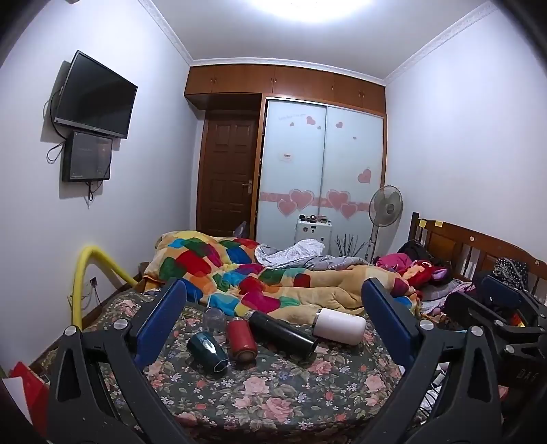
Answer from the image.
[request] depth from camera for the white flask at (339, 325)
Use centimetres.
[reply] Close to 48.0cm.
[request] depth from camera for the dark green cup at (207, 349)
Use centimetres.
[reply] Close to 38.0cm.
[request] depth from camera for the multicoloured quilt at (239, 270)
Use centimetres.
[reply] Close to 110.6cm.
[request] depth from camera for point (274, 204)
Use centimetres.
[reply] Close to 242.4cm.
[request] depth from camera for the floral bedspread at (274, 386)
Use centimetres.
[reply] Close to 35.1cm.
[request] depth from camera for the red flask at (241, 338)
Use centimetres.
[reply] Close to 43.4cm.
